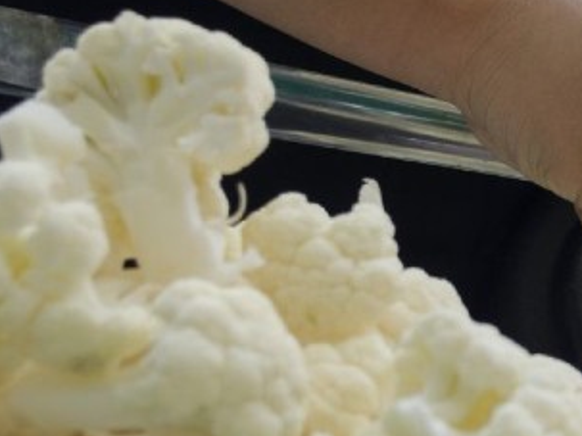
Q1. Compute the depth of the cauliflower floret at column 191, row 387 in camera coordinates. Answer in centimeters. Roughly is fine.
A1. 60 cm.

